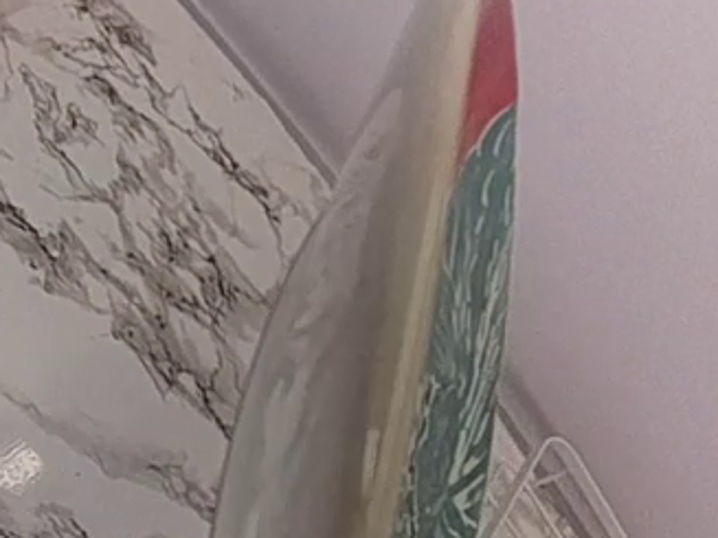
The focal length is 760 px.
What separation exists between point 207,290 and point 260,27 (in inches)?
8.95

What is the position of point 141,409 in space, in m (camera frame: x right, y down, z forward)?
(-0.117, 0.076, 0.394)

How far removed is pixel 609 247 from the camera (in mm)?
505

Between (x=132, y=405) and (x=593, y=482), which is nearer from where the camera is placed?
(x=132, y=405)

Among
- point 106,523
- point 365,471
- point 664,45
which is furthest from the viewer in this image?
point 664,45

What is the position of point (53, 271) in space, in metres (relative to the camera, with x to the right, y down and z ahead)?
(-0.168, 0.000, 0.394)

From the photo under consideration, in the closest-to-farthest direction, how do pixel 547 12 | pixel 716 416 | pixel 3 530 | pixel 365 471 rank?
1. pixel 365 471
2. pixel 3 530
3. pixel 547 12
4. pixel 716 416

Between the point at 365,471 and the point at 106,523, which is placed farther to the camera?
the point at 106,523

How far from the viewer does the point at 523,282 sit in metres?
0.55

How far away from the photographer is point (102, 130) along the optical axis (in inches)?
17.91

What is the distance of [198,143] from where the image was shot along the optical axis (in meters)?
0.50

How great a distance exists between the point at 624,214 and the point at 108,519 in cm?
37.2

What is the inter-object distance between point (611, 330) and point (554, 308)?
0.150 ft

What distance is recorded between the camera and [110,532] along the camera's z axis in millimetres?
353

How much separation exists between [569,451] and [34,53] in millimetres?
503

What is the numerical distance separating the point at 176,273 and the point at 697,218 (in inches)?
13.12

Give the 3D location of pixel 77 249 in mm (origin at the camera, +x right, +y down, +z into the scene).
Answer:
(-159, -13, 409)

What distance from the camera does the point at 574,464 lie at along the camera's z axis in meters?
0.60

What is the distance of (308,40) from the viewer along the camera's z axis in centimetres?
54.7

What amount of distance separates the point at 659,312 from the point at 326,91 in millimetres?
290

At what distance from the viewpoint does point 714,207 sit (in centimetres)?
45.3

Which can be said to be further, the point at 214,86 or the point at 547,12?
the point at 214,86

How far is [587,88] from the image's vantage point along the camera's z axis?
0.46 meters
